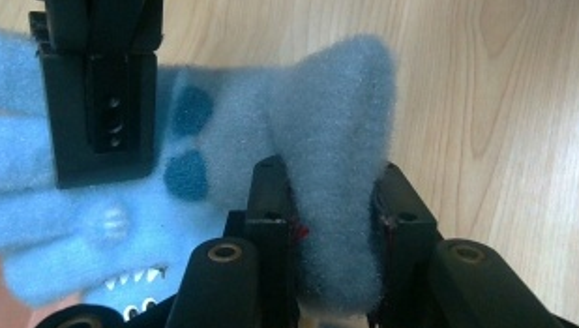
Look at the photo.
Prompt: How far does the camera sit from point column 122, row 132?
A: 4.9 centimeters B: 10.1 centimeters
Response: B

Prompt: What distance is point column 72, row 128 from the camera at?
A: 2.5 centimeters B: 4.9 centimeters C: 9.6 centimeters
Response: C

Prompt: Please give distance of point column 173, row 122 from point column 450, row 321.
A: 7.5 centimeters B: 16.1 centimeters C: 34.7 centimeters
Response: A

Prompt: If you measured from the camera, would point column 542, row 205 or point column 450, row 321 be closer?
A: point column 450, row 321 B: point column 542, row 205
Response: A

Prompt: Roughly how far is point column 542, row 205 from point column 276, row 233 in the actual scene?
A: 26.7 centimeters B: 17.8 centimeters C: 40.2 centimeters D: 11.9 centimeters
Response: B

